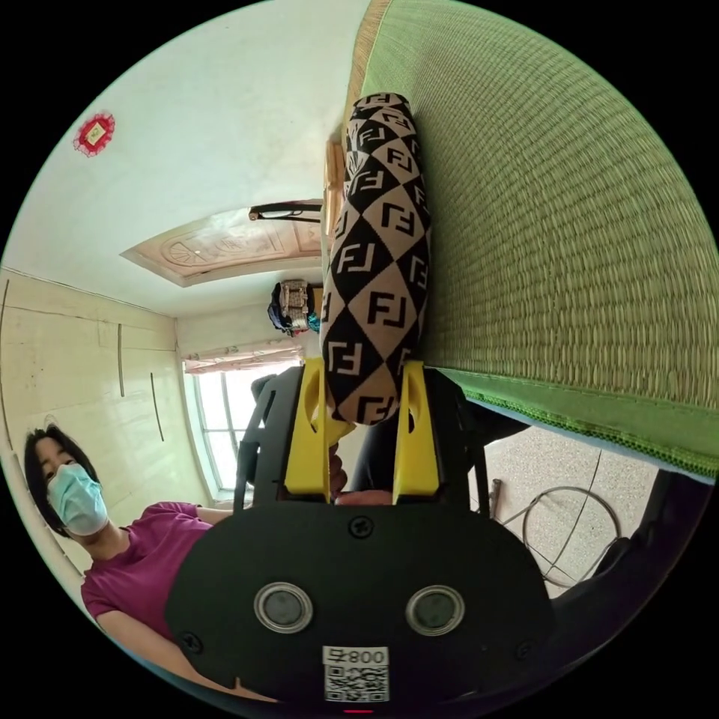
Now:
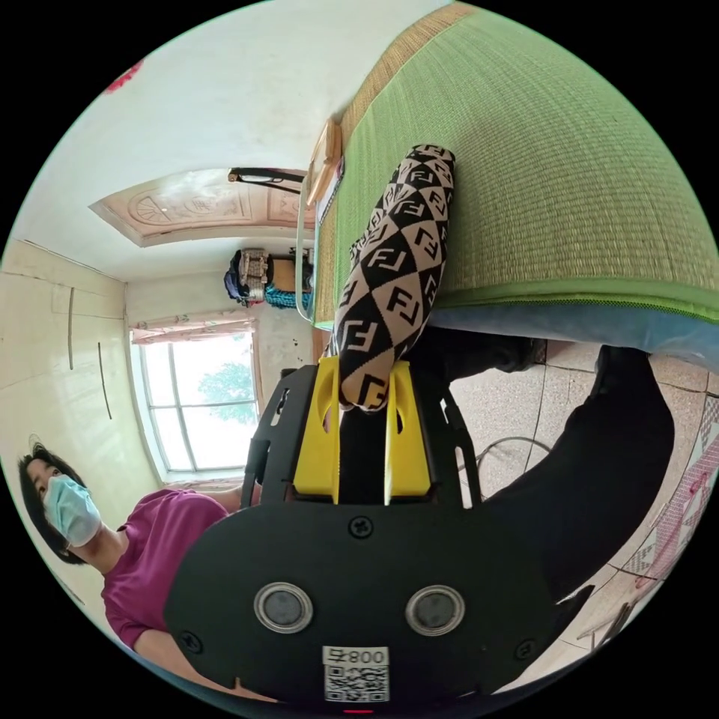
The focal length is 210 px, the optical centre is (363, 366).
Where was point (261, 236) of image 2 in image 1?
[297, 267]
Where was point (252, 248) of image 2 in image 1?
[291, 279]
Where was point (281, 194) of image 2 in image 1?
[307, 225]
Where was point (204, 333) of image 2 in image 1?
[253, 362]
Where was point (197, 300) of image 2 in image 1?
[245, 332]
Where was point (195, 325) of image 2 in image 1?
[244, 355]
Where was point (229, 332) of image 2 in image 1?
[277, 360]
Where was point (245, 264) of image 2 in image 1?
[285, 296]
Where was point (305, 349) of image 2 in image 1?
hidden
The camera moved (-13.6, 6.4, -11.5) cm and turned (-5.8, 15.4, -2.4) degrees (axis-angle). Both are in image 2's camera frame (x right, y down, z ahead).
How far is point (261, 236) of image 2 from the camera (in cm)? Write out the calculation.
Match in image 1: (297, 267)
Lens distortion: too large to triangulate
Depth by eye: about 208.1 cm
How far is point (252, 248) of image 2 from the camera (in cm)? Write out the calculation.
Match in image 1: (291, 279)
Lens distortion: too large to triangulate
Depth by eye: about 235.5 cm
